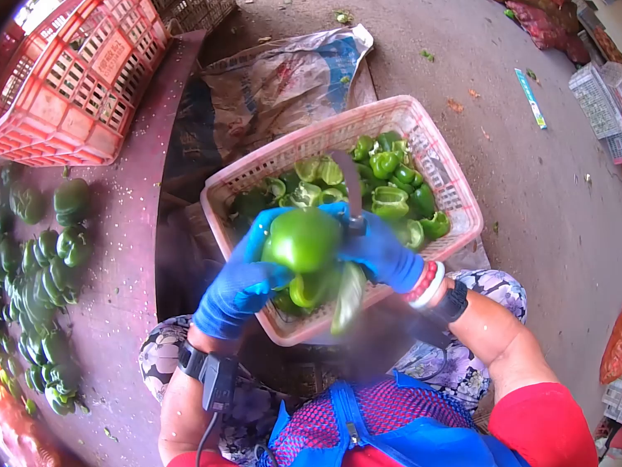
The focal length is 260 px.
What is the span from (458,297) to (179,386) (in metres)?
0.360

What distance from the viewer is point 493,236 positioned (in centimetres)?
77.2

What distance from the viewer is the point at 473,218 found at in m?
0.485

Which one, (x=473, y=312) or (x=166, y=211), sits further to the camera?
(x=166, y=211)

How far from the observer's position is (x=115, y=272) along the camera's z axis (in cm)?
37.0

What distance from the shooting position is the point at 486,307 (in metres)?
0.256

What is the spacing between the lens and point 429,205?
589 mm

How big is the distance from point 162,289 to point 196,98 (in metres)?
0.619

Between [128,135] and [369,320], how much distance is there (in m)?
0.780

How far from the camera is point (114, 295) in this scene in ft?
1.199

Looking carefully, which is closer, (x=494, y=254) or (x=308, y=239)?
(x=308, y=239)

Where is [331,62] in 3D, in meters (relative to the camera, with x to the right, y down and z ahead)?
(0.064, -0.629, 0.780)

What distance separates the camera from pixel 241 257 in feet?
0.836

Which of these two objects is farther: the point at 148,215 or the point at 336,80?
the point at 336,80

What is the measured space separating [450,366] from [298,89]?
867 mm

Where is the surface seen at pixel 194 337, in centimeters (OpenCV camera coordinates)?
(-13.6, 11.6, 25.3)

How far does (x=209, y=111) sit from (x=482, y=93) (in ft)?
3.656

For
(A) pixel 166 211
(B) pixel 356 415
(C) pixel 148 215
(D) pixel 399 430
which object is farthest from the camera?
(A) pixel 166 211

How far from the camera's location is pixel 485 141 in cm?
80.0

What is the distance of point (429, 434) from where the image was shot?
0.511 ft

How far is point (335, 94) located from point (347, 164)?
25.02 inches

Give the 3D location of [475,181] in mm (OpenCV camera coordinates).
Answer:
(601, -202, 783)

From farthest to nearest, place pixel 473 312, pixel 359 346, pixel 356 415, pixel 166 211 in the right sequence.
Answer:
pixel 359 346
pixel 166 211
pixel 473 312
pixel 356 415
